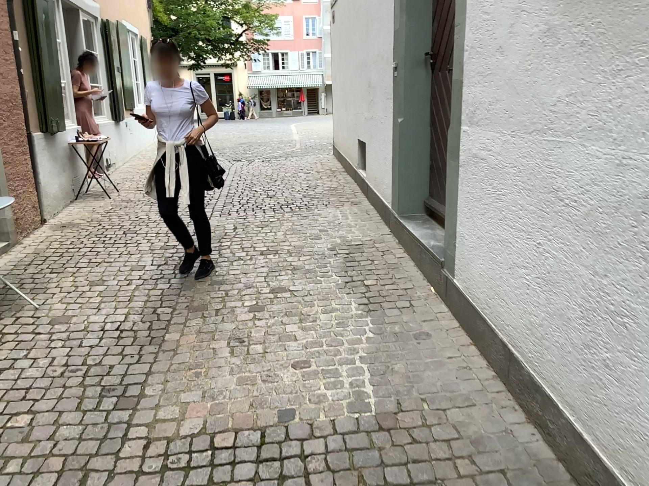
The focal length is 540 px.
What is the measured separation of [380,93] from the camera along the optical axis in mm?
4988

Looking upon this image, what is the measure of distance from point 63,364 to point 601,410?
2.44 metres

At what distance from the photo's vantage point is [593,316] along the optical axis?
5.56 feet

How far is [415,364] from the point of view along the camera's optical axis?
2619mm

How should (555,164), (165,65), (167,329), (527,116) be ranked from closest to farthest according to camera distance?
(555,164)
(527,116)
(167,329)
(165,65)

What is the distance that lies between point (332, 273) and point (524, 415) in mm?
1870

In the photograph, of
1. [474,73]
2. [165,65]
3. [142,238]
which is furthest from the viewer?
[142,238]

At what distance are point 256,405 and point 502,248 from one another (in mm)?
1290

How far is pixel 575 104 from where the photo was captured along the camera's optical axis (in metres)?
1.75

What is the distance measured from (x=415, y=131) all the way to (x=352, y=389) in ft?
8.54

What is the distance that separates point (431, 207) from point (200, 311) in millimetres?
2040

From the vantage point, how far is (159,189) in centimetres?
380

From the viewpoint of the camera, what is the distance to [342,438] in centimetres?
213

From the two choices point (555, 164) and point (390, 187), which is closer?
point (555, 164)

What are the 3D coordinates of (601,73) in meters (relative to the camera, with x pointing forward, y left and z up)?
(1.61, -0.84, 0.51)

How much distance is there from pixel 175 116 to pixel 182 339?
1.57m

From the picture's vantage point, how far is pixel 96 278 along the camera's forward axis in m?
3.90

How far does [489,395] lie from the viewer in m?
2.35

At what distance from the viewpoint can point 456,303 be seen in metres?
2.98

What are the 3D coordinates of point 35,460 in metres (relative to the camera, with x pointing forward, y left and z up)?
(2.07, 1.09, -0.83)

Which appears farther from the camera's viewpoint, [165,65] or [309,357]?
[165,65]

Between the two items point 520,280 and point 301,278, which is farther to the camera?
point 301,278

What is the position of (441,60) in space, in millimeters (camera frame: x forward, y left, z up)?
(3928, -887, 1329)
